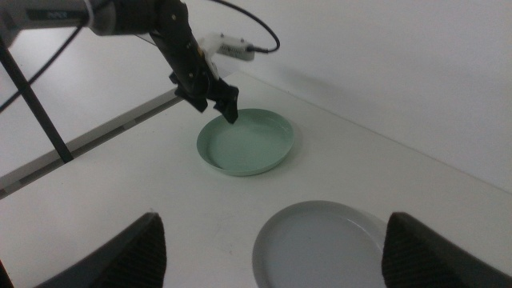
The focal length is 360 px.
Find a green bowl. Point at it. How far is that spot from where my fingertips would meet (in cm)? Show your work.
Where the fingertips would meet: pixel (276, 239), depth ≈ 11.9 cm
Green bowl: pixel (244, 143), depth ≈ 67.6 cm
Ahead = object depth − fingertip depth = 67.6 − 11.9 = 55.7 cm
Right of the fingertips ≈ -2.9 cm
Down from the fingertips ≈ -3.1 cm
Straight-line distance = √(ahead² + right² + down²) = √(55.7² + (-2.9)² + (-3.1)²) = 55.9 cm
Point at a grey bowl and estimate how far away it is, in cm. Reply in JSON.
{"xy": [319, 244], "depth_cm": 51.3}
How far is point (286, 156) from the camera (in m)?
0.639
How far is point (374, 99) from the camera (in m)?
0.655
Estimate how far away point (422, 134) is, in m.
0.616
